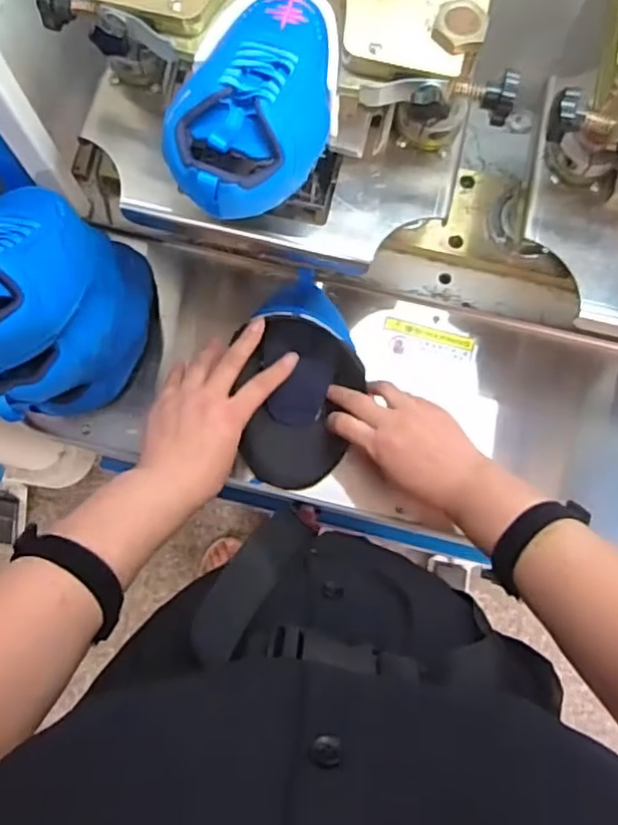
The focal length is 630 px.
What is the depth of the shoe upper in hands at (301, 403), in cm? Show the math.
Opposite edges: (314, 275), (255, 478)
Real size ~ 20.3 cm
Apparent size = sqrt((314 - 255)**2 + (478 - 275)**2) = 211 px
Depth = focal length * real size / apparent size = 630 * 20.3 / 211 = 60.6 cm
